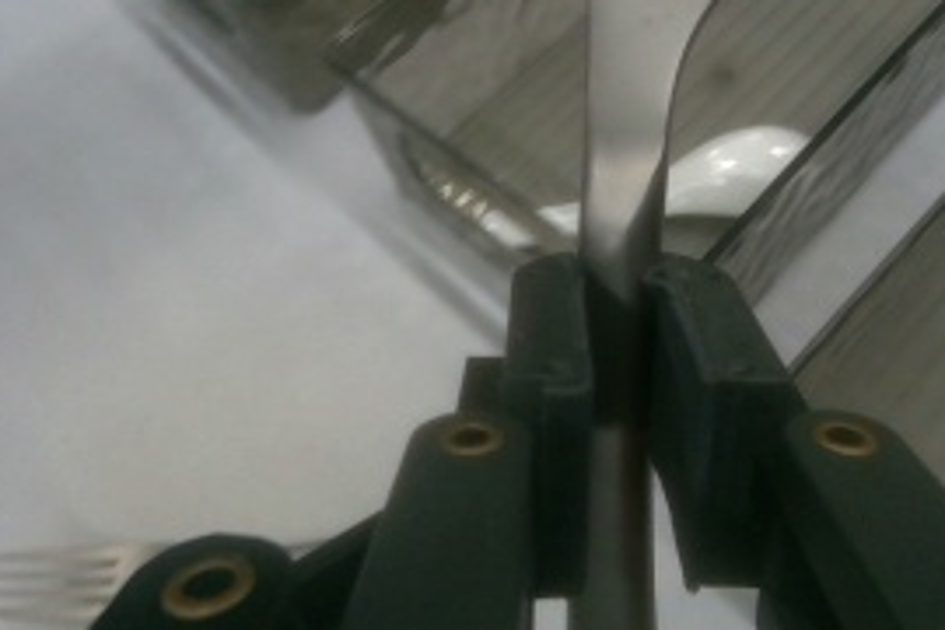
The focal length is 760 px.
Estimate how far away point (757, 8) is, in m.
0.342
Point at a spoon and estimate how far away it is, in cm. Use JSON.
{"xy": [733, 166], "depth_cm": 27.9}
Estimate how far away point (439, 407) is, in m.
0.270
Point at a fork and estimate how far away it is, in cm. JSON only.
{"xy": [33, 586], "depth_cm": 25.8}
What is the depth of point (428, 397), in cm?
27.3
